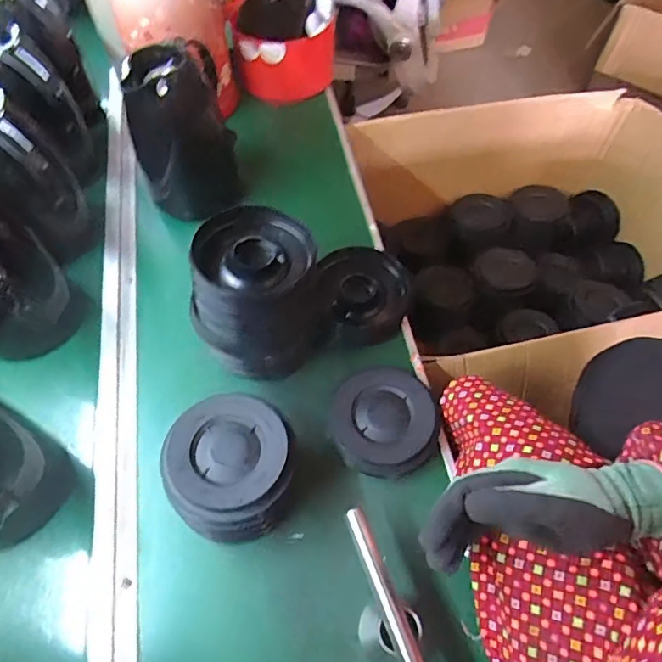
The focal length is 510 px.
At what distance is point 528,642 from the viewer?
0.41m

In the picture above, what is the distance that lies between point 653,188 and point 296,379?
0.84m

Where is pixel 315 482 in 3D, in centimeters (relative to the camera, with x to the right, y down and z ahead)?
(-1.6, 15.8, 53.7)

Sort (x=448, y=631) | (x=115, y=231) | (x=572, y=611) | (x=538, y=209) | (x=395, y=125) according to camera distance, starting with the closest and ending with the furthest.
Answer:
1. (x=572, y=611)
2. (x=448, y=631)
3. (x=115, y=231)
4. (x=395, y=125)
5. (x=538, y=209)

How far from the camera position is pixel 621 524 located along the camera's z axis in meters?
0.36

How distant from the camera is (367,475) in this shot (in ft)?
1.75

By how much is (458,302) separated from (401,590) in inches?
24.30

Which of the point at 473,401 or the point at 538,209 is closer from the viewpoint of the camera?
the point at 473,401

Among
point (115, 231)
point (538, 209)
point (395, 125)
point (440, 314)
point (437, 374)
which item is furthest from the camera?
point (538, 209)

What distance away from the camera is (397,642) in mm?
419

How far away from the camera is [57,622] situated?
0.52 meters

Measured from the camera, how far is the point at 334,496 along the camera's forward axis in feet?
1.74

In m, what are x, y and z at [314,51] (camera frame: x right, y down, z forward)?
(-0.027, -0.461, 0.848)

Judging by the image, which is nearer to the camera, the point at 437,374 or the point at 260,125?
the point at 437,374

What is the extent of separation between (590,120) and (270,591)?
993 millimetres

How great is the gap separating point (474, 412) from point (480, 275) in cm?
56.2

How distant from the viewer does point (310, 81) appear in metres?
0.88

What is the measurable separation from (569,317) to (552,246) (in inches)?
7.17

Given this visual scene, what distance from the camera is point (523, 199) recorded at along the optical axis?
43.70 inches

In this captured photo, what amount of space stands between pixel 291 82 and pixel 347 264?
0.41 meters

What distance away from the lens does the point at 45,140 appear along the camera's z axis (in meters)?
0.64

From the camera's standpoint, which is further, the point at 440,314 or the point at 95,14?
the point at 440,314

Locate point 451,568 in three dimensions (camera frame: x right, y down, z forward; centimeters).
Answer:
(9.4, 18.5, 40.1)
